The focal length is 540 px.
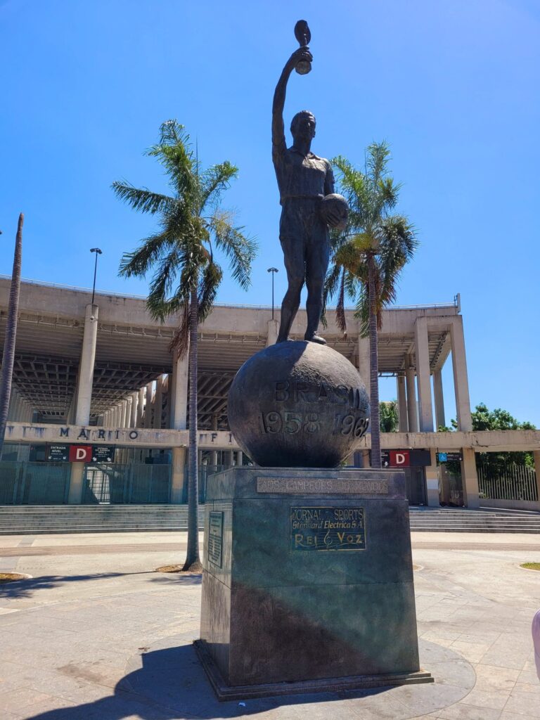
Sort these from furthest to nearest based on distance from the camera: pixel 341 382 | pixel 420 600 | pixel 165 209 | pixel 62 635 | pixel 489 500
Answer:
pixel 489 500
pixel 165 209
pixel 420 600
pixel 62 635
pixel 341 382

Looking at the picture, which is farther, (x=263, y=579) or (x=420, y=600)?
(x=420, y=600)

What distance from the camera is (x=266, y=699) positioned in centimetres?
416

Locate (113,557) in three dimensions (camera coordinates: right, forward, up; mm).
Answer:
(-4437, 15383, -5614)

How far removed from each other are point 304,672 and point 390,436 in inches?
1017

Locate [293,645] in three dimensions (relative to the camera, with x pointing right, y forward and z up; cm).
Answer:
(19, 445, -234)

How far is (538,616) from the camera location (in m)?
2.10

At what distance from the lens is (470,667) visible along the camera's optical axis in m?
5.06

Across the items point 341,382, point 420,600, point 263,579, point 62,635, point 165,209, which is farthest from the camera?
point 165,209

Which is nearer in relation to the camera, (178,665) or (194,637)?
(178,665)

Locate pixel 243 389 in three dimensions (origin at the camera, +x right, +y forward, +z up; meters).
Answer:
(-0.27, 5.46, -0.29)

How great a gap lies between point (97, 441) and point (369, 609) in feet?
81.6

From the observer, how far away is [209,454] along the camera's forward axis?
58.1 metres

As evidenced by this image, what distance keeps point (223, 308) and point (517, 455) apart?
21974mm

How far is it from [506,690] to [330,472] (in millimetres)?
2265

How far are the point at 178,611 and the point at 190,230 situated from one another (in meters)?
9.48

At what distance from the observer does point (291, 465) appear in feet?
17.3

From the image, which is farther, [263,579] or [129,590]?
[129,590]

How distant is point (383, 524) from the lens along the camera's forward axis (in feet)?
16.3

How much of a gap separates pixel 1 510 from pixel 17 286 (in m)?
12.8

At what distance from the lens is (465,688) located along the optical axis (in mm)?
4496

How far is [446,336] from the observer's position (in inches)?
1310

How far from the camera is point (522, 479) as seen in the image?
3005 cm
